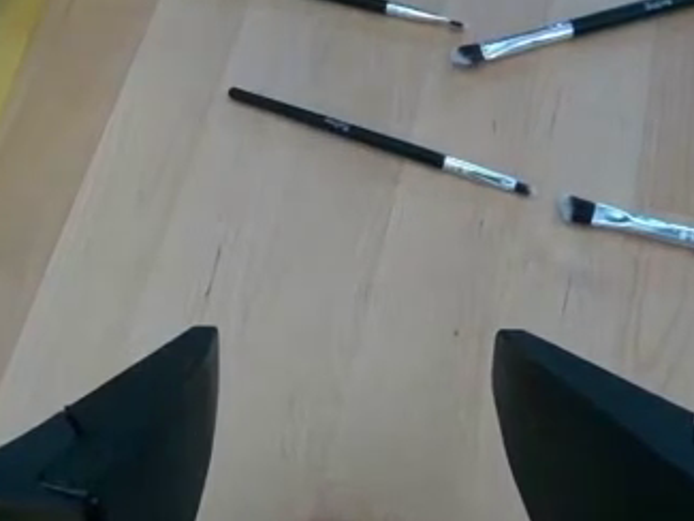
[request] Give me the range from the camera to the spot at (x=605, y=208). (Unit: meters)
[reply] about 0.286 m
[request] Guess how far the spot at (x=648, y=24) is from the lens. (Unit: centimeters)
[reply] about 31.5 cm
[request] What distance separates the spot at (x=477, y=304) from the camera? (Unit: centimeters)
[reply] about 27.9 cm
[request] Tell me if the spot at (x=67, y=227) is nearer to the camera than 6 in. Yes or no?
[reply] no
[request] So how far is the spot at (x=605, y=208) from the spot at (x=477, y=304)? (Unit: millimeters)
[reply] about 65 mm
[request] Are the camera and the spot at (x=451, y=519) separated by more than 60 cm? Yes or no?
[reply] no
